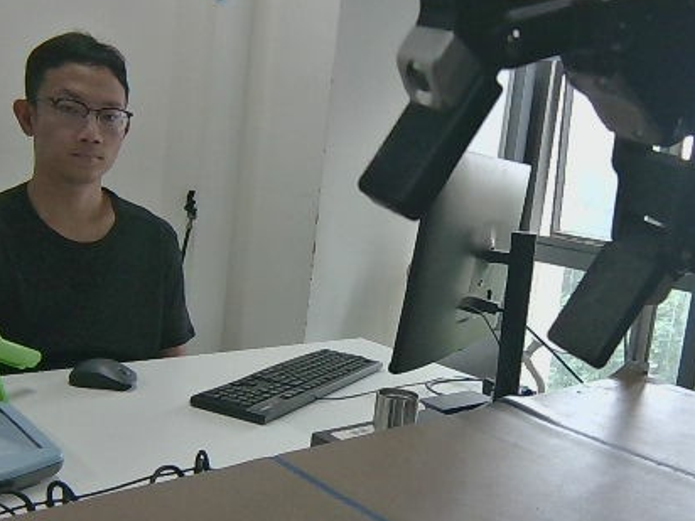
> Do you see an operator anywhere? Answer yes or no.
yes
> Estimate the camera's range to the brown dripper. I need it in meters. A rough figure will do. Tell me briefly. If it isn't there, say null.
null
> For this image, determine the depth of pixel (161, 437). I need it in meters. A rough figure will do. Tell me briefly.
Somewhere near 1.1 metres.
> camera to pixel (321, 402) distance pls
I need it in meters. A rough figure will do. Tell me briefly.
Estimated at 1.4 metres.
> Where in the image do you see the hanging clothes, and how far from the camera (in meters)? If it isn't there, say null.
null
